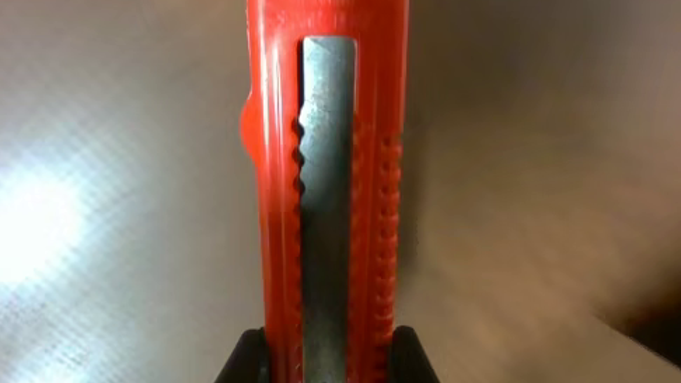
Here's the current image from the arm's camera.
Checking: how far is the point at <278, 166> from my camera right now?
=> Looks like 8.0 centimeters.
Need to know if the point at <107, 10> is further from the camera than the point at <614, 345>. Write 1 for yes and 0 for no.
=> 0
How far is it from the point at <264, 275> over to the point at <614, 345>?
=> About 20.7 centimeters apart.
What's the camera's distance to the point at <264, 275>?
=> The depth is 8.6 centimeters.
how far away is the point at <561, 135> from the camera in this shot
=> Close to 19.2 centimeters.
Looking at this photo, what's the depth of the point at <569, 202>?
=> 19.9 centimeters, roughly.
Give me the range from the camera to the point at <486, 239>.
=> Somewhere near 19.2 centimeters.
